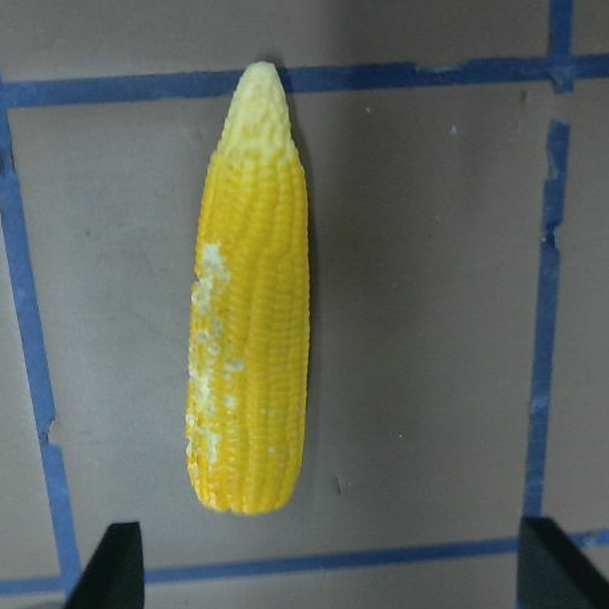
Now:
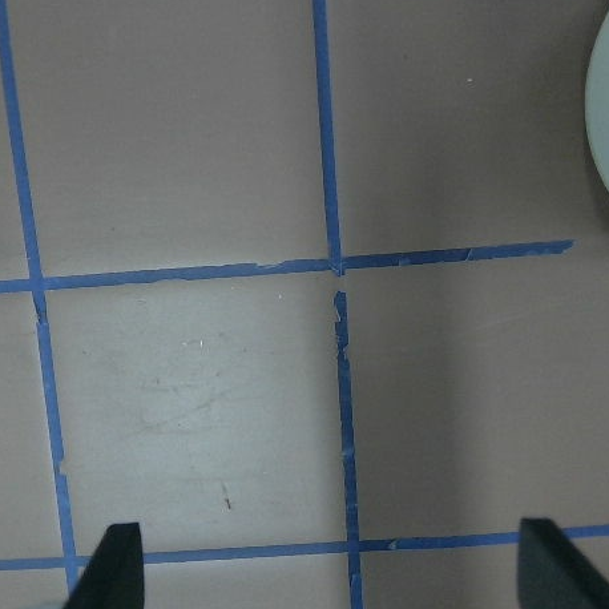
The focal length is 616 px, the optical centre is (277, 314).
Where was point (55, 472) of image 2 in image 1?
[41, 442]
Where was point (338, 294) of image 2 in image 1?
[556, 127]
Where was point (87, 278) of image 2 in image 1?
[90, 86]
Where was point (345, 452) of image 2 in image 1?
[535, 402]
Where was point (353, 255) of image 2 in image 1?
[591, 54]
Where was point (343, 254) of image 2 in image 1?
[574, 50]
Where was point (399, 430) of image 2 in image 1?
out of view
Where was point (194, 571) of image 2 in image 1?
[276, 588]
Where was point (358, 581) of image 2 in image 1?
hidden
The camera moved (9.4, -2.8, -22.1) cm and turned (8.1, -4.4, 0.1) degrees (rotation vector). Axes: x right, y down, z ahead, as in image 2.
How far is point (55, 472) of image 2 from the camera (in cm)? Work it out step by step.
Match in image 1: (41, 442)
Lens distortion: small
With the camera's turn undone = (41, 442) rotated by (-8.1, 4.4, -0.1) degrees = (86, 532)
Shift in y = 532 - 472 = 60 px
Pixels from centre = 532 - 314 = 218 px
Depth = (focal length * move down - pixels from centre * move ahead) / shift = (616 * (-2.8) - 218 * (-22.1)) / 60 = (-1724.8 - (-4817.8)) / 60 = 3093 / 60 = 51.5 cm
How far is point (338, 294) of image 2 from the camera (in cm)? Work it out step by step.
Match in image 1: (556, 127)
Lens distortion: small
With the camera's turn undone = (556, 127) rotated by (-8.1, 4.4, -0.1) degrees = (605, 213)
Shift in x = 605 - 338 = 267 px
Pixels from centre = 605 - 277 = 328 px
Depth = (focal length * move right - pixels from centre * move ahead) / shift = (616 * 9.4 - 328 * (-22.1)) / 267 = (5790.4 - (-7248.8)) / 267 = 13039.2 / 267 = 48.8 cm
